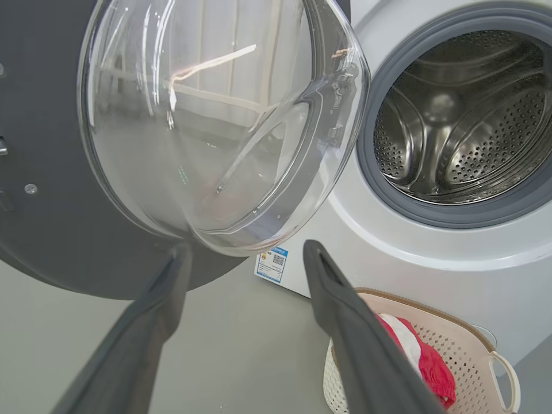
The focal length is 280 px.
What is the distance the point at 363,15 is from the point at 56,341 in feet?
2.375

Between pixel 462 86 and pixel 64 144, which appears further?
pixel 462 86

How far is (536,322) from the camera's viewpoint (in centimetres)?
50.1

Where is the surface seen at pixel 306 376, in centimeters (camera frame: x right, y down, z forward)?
(5.4, 31.0, 52.1)

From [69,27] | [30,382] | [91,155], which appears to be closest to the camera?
[69,27]

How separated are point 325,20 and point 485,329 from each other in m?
0.598

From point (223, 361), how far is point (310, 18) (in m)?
0.541

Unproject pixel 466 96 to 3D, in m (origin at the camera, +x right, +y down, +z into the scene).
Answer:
(0.429, -0.250, 0.647)

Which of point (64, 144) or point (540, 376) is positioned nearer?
point (64, 144)

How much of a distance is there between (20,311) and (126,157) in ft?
1.781

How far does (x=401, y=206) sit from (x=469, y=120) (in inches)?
13.42

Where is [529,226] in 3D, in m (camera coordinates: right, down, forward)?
(0.396, 0.030, 0.456)

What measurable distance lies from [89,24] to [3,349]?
573 millimetres

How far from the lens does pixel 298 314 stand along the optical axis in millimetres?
637

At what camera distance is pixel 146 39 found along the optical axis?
16.3cm

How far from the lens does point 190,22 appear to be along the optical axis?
0.568 ft

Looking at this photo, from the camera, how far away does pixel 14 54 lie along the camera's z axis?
0.131 m

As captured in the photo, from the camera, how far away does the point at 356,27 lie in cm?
40.0

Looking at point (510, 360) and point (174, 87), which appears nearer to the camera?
point (174, 87)

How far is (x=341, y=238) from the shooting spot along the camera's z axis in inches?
22.27

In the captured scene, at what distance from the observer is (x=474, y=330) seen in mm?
525

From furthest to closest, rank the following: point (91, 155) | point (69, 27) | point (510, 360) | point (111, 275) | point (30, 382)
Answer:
1. point (510, 360)
2. point (30, 382)
3. point (111, 275)
4. point (91, 155)
5. point (69, 27)

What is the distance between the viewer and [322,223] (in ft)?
1.852
